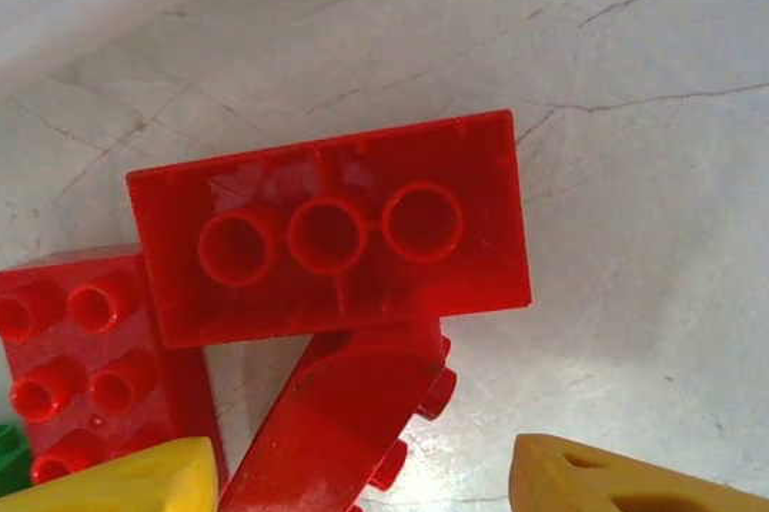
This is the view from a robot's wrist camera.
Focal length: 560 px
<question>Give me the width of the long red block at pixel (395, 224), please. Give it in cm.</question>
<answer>3.1 cm</answer>
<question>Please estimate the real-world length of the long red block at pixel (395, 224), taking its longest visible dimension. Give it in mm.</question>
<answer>63 mm</answer>
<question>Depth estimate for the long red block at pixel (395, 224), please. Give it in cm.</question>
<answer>9.3 cm</answer>
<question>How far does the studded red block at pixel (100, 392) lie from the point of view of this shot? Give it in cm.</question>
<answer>10.2 cm</answer>
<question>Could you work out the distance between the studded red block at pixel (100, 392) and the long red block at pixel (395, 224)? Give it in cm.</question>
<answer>6.2 cm</answer>
